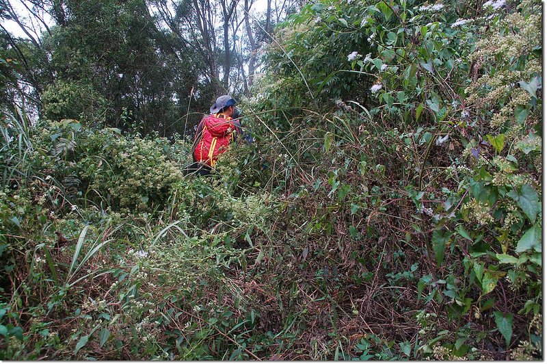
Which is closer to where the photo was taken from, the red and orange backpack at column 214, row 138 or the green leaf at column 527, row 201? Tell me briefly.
It's the green leaf.
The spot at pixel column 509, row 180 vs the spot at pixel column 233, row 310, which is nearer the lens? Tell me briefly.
That's the spot at pixel column 509, row 180.
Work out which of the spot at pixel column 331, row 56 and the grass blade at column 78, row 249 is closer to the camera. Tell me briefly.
The grass blade at column 78, row 249 sits closer.
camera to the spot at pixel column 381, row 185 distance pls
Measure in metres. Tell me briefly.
I'd say 2.40 metres.
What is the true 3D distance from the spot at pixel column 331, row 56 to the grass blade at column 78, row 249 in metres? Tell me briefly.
Around 2.05 metres, point to point.
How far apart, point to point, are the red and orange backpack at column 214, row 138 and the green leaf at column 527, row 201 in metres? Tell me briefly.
That's roughly 2.93 metres.
